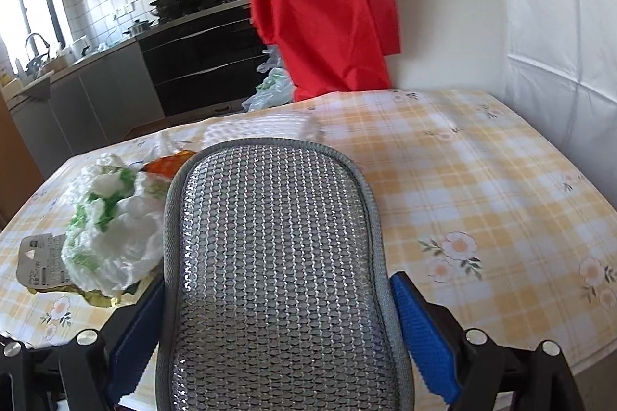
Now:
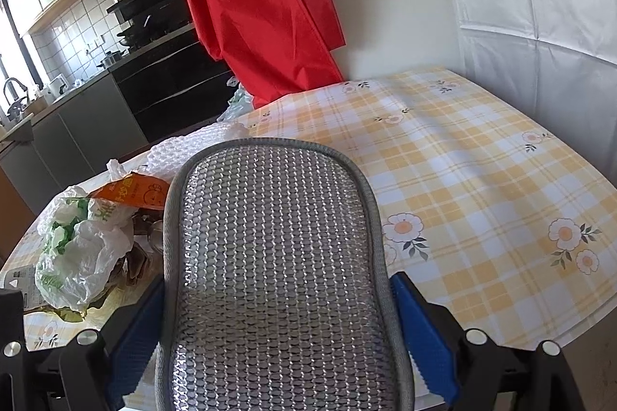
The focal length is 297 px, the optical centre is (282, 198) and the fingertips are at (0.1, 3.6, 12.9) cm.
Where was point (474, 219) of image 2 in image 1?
[519, 247]
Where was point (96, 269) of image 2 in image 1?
[146, 255]
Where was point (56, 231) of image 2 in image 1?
[94, 204]
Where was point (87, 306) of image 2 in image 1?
[122, 293]
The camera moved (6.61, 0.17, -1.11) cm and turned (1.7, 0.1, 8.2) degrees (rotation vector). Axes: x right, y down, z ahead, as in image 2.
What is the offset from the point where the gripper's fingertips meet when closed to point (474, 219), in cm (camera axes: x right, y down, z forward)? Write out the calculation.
In image 1: (519, 247)
Lens distortion: too large to triangulate
Depth ≈ 23.9 cm
Right of the camera ≈ 18.2 cm
Down from the camera ≈ 2.0 cm
Offset = (right, down, depth) - fingertips = (18.2, 2.0, 23.9) - (0.1, 3.6, 12.9) = (18.1, -1.6, 11.0) cm
Between the fingers? no
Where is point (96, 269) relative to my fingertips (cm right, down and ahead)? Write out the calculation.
In image 1: (146, 255)
Lens distortion: too large to triangulate
Depth ≈ 22.2 cm
Right of the camera ≈ -16.6 cm
Down from the camera ≈ 6.4 cm
Offset = (right, down, depth) - fingertips = (-16.6, 6.4, 22.2) - (0.1, 3.6, 12.9) = (-16.7, 2.8, 9.3) cm
Between the fingers? no
